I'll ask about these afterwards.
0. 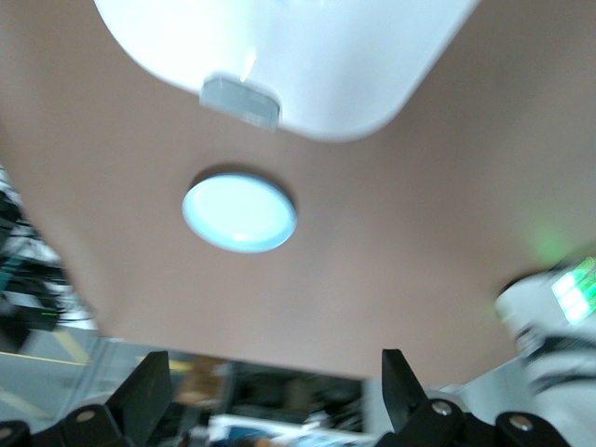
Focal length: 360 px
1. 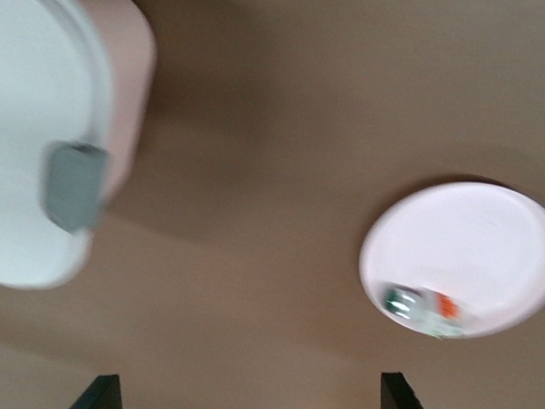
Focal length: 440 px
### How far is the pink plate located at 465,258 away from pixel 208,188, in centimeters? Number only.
27

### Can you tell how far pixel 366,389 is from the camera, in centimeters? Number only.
56

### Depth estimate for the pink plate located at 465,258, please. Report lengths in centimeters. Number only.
44

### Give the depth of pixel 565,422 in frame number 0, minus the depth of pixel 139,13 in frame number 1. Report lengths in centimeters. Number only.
21

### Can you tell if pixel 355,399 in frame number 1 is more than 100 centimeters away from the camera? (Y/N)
N

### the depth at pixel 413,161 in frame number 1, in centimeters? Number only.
41

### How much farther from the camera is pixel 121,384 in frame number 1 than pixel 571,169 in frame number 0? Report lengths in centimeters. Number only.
14

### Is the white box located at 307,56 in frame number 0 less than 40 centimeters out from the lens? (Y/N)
Y

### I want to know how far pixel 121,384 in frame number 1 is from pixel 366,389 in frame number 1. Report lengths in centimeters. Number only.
35

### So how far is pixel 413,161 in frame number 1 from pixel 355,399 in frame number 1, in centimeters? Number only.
34

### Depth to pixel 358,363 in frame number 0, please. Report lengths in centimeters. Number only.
114

